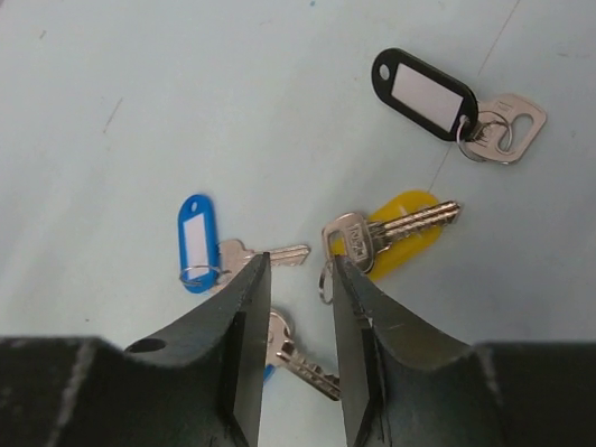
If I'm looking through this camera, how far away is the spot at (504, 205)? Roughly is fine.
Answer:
0.15 metres
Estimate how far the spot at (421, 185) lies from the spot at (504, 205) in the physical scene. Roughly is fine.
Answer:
0.03 metres
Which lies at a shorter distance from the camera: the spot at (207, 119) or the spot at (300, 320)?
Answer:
the spot at (300, 320)
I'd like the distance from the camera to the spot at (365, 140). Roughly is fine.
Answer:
0.18 metres
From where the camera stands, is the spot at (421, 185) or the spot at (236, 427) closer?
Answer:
the spot at (236, 427)
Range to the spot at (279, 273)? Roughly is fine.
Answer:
0.19 metres
